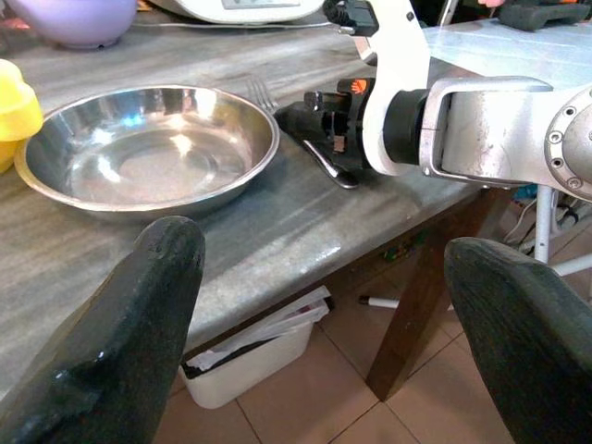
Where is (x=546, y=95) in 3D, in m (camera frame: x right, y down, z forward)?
(0.115, -0.056, 0.168)

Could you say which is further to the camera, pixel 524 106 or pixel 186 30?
pixel 186 30

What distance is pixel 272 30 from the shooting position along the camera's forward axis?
1.721 feet

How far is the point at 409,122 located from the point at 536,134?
2.54 inches

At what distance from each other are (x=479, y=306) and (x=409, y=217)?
0.164 metres

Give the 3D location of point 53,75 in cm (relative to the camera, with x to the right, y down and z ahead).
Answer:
(-23.4, -13.9, 36.1)

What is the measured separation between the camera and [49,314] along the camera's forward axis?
17.4 cm

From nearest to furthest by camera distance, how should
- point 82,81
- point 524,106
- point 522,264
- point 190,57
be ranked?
point 522,264
point 524,106
point 82,81
point 190,57

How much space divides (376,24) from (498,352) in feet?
0.654

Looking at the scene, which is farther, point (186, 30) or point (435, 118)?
point (186, 30)

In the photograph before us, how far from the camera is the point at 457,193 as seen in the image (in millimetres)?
264

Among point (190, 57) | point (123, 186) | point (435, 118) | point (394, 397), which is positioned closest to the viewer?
point (435, 118)

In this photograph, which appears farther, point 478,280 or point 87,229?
point 87,229

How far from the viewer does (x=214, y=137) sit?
0.934 ft

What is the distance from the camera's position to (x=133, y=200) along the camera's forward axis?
23.5 centimetres

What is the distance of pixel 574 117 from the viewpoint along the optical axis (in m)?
0.160

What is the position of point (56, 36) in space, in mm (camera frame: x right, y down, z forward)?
(-262, -202, 411)

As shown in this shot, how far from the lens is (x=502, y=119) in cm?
18.0

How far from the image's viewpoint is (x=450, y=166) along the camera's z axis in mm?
205

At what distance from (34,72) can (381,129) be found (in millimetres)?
347

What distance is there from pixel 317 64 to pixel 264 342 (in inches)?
19.90

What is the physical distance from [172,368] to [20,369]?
119 mm

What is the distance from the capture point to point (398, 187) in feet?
0.858
